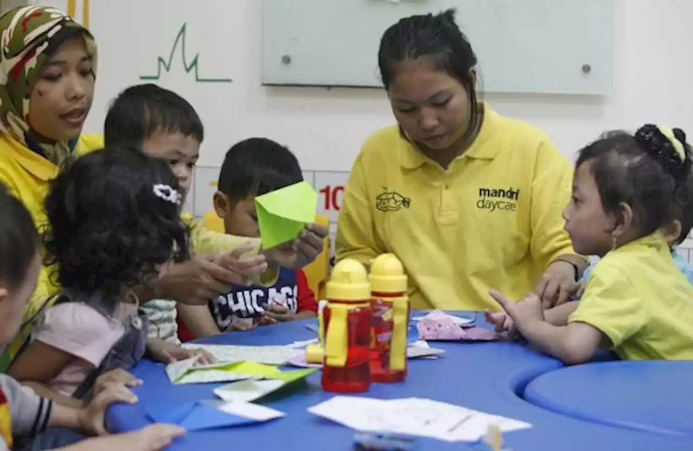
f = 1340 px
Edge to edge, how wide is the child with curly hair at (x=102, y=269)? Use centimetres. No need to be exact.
About 27 cm across.
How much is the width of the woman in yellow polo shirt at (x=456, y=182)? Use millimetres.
Somewhere near 459 mm.
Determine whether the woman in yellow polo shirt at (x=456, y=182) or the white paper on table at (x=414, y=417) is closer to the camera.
The white paper on table is closer to the camera.
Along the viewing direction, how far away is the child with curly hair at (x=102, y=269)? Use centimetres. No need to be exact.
Somewhere near 198 cm.
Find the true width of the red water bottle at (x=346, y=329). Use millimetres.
Close to 59 mm.
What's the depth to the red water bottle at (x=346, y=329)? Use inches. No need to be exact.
67 in, roughly.
